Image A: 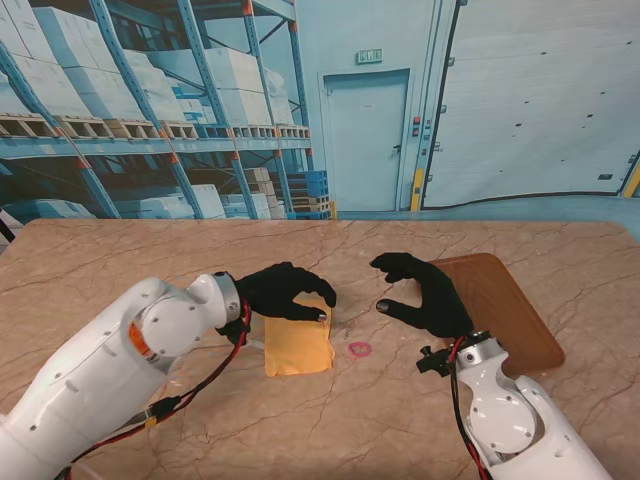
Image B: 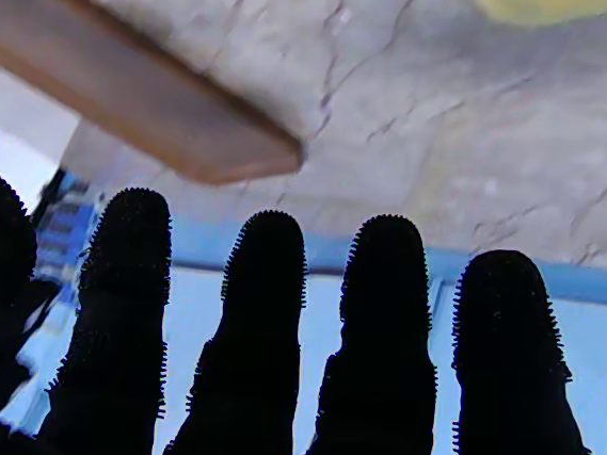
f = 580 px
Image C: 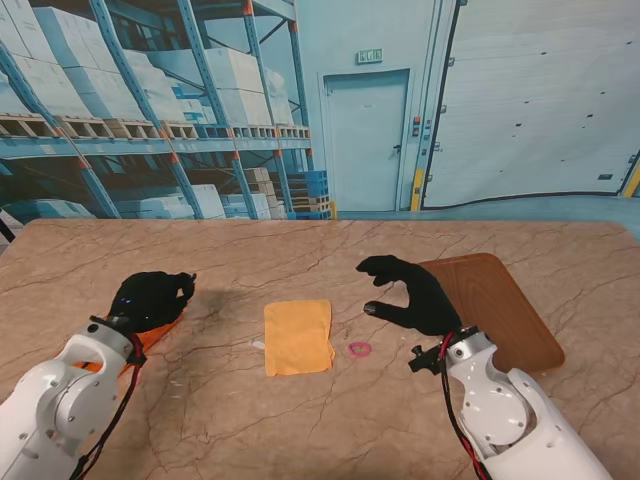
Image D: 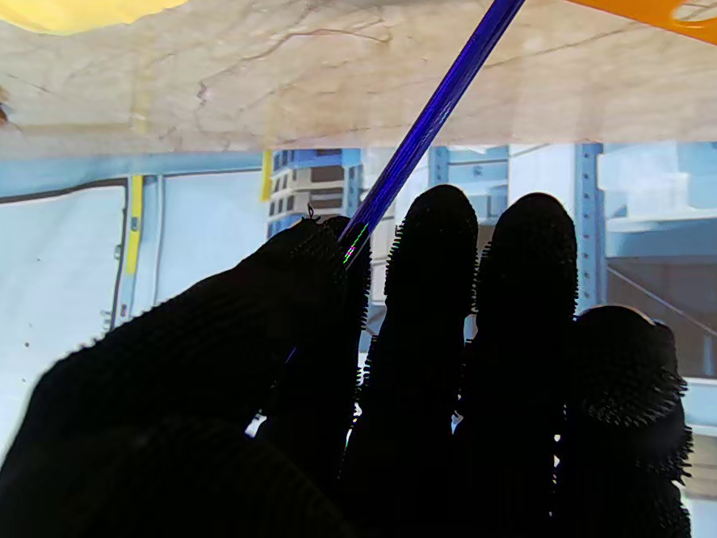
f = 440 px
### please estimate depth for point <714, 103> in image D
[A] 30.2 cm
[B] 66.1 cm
A

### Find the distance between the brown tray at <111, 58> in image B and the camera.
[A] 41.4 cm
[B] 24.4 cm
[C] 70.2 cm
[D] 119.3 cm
A

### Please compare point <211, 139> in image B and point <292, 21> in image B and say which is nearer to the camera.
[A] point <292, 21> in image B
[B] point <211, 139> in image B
A

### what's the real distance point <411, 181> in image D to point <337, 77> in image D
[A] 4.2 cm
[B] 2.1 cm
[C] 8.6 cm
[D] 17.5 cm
D

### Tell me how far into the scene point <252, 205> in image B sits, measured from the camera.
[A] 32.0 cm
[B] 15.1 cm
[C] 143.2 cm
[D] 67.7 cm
D

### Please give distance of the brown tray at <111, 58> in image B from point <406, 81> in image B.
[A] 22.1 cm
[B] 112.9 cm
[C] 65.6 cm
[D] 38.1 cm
A

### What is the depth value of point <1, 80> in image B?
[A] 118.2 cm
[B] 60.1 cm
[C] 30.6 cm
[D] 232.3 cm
B

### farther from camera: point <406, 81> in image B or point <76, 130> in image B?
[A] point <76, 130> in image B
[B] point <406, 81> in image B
A

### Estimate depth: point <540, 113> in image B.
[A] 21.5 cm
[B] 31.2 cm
B

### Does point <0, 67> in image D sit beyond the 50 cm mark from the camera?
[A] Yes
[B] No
B

